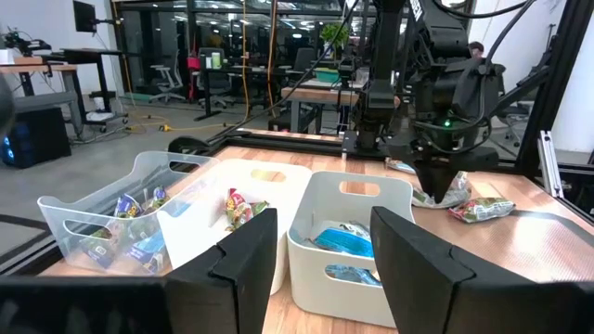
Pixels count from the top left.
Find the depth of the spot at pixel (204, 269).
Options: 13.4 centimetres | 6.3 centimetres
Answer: 6.3 centimetres
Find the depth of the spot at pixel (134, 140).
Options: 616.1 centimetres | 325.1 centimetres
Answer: 325.1 centimetres
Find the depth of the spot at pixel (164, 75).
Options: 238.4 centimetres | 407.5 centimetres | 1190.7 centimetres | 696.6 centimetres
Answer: 407.5 centimetres
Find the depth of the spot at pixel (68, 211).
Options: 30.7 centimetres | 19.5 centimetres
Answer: 30.7 centimetres
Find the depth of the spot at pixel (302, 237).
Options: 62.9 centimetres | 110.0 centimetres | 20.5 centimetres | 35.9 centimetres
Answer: 35.9 centimetres
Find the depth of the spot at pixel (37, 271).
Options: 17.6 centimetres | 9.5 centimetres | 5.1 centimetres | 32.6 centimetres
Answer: 32.6 centimetres
